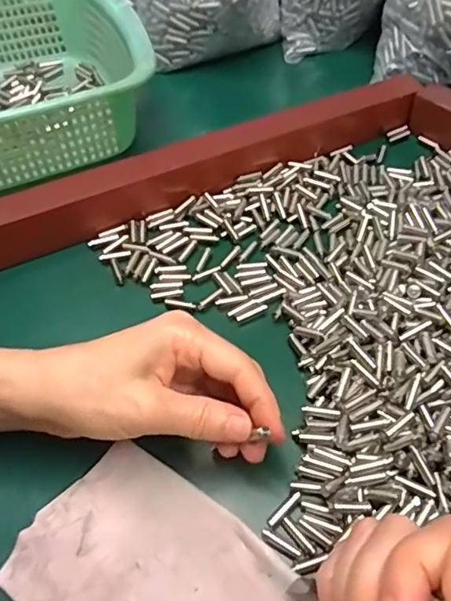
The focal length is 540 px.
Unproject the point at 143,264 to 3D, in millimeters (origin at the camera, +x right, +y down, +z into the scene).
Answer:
(-55, -25, 378)

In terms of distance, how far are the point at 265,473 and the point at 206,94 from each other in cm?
38.8

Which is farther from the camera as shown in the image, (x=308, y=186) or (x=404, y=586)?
(x=308, y=186)

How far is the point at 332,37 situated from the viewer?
0.523 m

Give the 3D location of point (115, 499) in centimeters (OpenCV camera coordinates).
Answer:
(-5.5, 10.0, 28.6)

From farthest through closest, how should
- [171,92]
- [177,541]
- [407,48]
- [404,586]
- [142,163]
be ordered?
1. [171,92]
2. [407,48]
3. [142,163]
4. [177,541]
5. [404,586]

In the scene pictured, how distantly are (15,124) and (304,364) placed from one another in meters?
0.246

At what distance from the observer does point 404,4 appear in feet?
1.472

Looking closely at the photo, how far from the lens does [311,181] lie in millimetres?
410

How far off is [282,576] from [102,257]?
0.231 meters

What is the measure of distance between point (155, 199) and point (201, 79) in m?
0.196

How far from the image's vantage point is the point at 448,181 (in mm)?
403

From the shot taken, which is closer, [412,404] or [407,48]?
[412,404]

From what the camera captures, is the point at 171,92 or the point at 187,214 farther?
the point at 171,92

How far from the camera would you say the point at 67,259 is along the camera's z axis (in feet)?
1.286

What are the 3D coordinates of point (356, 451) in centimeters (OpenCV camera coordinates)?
(6.9, 7.9, 28.4)

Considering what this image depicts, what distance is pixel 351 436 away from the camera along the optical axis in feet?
0.948

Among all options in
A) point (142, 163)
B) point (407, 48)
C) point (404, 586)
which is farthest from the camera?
point (407, 48)

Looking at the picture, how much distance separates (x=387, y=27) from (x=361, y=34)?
5.4 cm

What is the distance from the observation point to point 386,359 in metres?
0.304

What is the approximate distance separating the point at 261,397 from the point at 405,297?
0.129 metres

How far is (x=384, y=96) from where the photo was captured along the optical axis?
0.427 meters

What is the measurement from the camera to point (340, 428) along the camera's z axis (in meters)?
0.292
